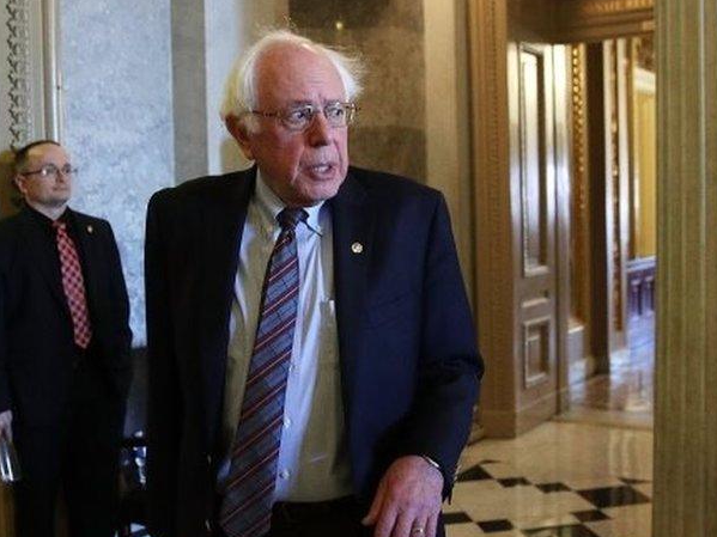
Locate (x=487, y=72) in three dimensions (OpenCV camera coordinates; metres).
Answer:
(0.82, -1.25, 5.94)

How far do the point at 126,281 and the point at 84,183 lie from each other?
440mm

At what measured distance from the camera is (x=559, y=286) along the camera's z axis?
6.70 metres

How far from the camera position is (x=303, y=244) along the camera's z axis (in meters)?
1.61

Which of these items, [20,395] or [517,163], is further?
[517,163]

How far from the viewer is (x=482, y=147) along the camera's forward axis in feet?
19.7

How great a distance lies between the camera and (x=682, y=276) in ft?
8.37

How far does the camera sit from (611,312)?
841 centimetres

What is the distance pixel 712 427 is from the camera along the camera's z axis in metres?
2.52

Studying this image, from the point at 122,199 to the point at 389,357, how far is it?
2.50 meters

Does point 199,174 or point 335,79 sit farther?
point 199,174

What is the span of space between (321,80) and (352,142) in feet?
14.9

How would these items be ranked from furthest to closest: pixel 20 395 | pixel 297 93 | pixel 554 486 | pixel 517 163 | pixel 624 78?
1. pixel 624 78
2. pixel 517 163
3. pixel 554 486
4. pixel 20 395
5. pixel 297 93

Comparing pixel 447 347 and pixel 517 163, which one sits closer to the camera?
pixel 447 347

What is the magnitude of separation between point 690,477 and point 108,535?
2.07m

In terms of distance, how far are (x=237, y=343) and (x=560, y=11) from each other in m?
5.66

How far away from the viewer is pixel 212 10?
157 inches

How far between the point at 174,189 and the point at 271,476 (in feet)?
1.81

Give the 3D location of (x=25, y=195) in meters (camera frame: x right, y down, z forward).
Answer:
(-1.15, -0.25, 3.34)

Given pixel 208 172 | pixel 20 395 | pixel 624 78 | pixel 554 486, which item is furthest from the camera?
pixel 624 78

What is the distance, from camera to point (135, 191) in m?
3.87

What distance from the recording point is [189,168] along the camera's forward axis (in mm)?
3986

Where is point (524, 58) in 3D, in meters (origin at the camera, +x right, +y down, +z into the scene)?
(1.10, -1.40, 6.19)
